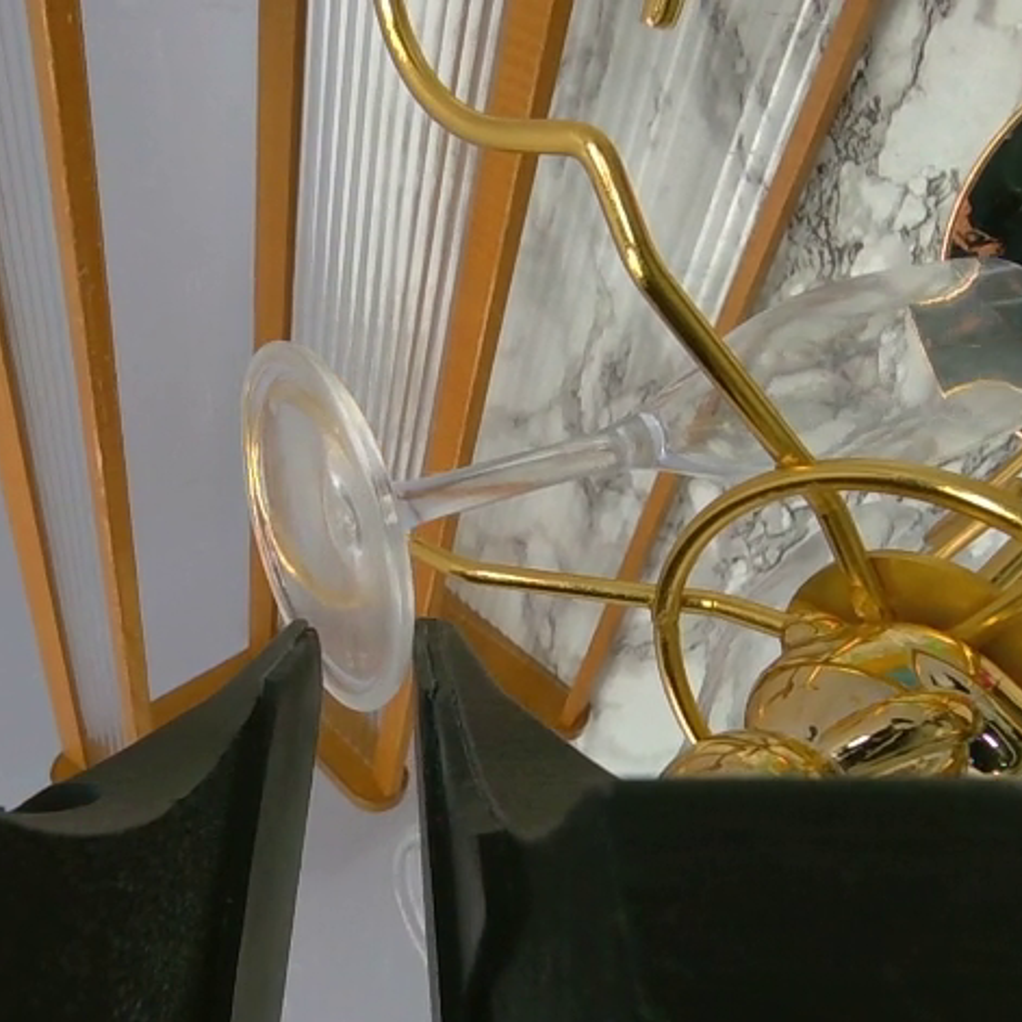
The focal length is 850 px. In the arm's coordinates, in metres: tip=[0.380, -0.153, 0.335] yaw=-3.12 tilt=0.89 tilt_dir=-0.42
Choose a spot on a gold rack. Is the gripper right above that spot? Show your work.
Gold rack: at (834, 630)
Where the gripper would land: (975, 304)
Gap right in the image ≈ 0.065 m (as if seen from straight overhead; perspective puts the point's pixel left of the landing spot)
Gap up in the image ≈ 0.023 m (as if seen from straight overhead; perspective puts the point's pixel below the landing spot)
Image right, in the arm's axes = (cos(yaw), sin(yaw)) = (cos(-3.12), sin(-3.12)) = (-1.000, -0.022)
Image up, in the arm's axes = (-sin(yaw), cos(yaw)) = (0.022, -1.000)
Move = gap right × image right + gap up × image up = 0.065 × (-1.000, -0.022) + 0.023 × (0.022, -1.000) = (-0.064, -0.024) m
Target = tip + move = (0.380, -0.153) + (-0.064, -0.024) = (0.316, -0.177) m
Length of the move = √((-0.064)² + (-0.024)²) = 0.068 m
Lined up (within 0.02 m)? 0.068 ≥ 0.02, so no
